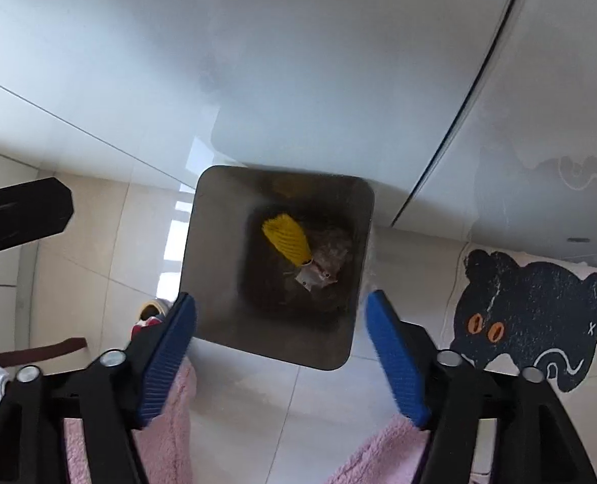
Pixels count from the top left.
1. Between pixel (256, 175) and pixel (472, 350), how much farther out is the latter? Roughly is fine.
22 cm.
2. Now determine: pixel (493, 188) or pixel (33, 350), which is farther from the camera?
Pixel (33, 350).
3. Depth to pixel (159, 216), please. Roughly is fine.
77 cm.
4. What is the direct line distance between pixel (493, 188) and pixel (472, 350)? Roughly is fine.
49 cm.
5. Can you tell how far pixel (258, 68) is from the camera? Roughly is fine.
14 cm.
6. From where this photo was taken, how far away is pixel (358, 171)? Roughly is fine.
29 cm.
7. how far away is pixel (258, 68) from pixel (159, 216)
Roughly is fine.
71 cm.
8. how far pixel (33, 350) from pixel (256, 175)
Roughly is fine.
88 cm.
